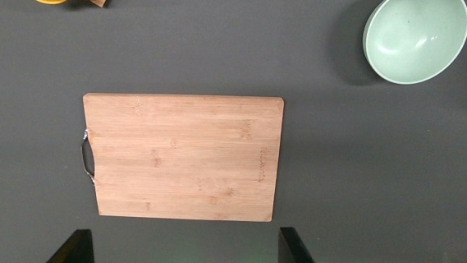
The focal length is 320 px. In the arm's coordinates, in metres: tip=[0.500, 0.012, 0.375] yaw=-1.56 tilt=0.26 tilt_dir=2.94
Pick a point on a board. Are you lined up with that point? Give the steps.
Board: at (185, 157)
Where the gripper would land: (213, 88)
Error right in the image ≈ -0.050 m
Error up in the image ≈ -0.119 m
Image right, in the arm's axes = (cos(yaw), sin(yaw)) = (cos(-1.56), sin(-1.56)) = (0.011, -1.000)
Image up, in the arm's axes = (-sin(yaw), cos(yaw)) = (1.000, 0.011)
Move = error right × image right + error up × image up = -0.050 × (0.011, -1.000) + (-0.119) × (1.000, 0.011) = (-0.120, 0.049) m
New position = tip + move = (0.500, 0.012) + (-0.120, 0.049) = (0.380, 0.061) m
Length of the move = √((-0.120)² + 0.049²) = 0.130 m
Lined up (within 0.02 m)? 0.130 ≥ 0.02, so no
